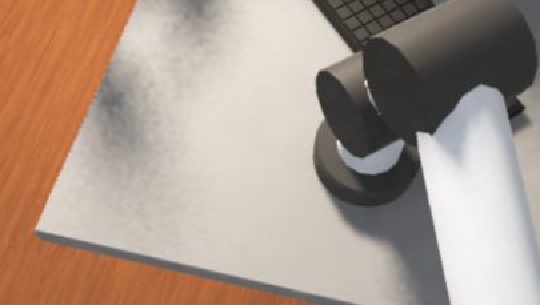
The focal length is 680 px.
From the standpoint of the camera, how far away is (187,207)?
29.27 inches

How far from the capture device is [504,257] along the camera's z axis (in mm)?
446

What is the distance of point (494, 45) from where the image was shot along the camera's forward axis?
47.6 cm

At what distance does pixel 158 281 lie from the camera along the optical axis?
1672mm

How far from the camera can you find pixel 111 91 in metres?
0.81

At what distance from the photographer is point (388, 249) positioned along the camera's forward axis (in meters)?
0.72

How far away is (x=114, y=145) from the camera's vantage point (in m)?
0.78

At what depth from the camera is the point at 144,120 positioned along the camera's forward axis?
792 millimetres
